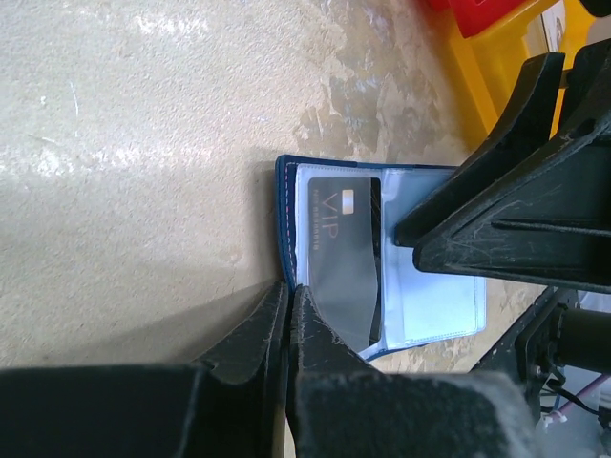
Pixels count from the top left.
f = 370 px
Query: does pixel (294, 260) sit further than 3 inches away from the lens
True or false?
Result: True.
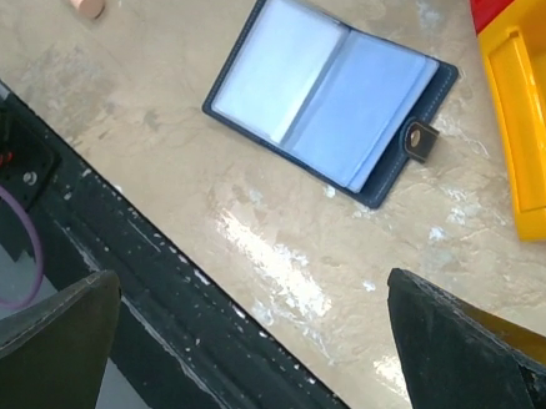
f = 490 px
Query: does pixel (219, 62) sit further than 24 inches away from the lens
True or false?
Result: False.
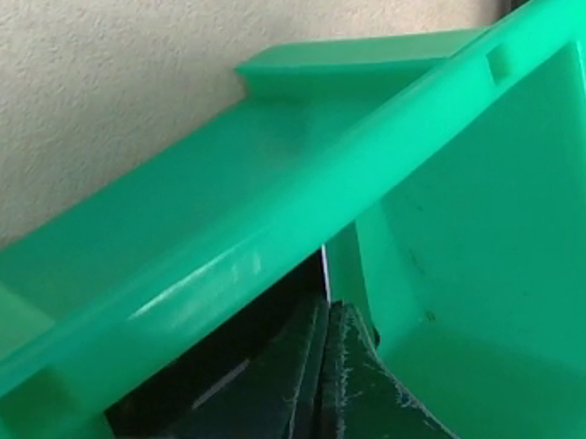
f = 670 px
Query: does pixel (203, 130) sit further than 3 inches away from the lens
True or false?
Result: True.
